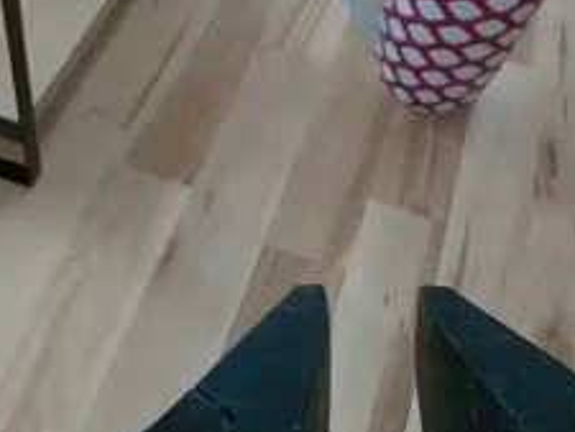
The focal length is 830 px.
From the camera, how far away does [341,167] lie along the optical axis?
1.480 ft

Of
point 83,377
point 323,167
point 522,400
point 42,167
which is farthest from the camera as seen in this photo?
point 323,167

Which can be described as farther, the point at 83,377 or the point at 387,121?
the point at 387,121

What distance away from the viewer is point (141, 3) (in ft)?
1.641

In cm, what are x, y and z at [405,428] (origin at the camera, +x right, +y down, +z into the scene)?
(5.2, 9.4, 36.9)

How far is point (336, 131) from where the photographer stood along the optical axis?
0.466 metres

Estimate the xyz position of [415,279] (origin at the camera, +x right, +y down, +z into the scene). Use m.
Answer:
(0.064, 0.032, 0.416)

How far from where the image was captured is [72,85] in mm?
453

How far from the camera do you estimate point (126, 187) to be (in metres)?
0.420

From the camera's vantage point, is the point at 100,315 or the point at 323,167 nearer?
the point at 100,315

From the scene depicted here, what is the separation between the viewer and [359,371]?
1.251ft

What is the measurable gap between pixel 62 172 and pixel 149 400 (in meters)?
0.129

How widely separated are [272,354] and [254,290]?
0.316 m

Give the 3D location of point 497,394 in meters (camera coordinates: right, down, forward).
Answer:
(0.019, 0.016, 0.075)

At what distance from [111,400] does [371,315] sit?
127 mm

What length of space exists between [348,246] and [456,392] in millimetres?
334

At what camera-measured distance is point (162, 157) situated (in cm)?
43.5

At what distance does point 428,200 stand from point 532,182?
2.65 inches

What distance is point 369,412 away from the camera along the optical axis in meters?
0.370

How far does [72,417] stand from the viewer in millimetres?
348

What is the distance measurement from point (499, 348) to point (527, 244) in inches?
14.58

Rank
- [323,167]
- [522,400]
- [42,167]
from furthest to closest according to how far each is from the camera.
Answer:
[323,167], [42,167], [522,400]
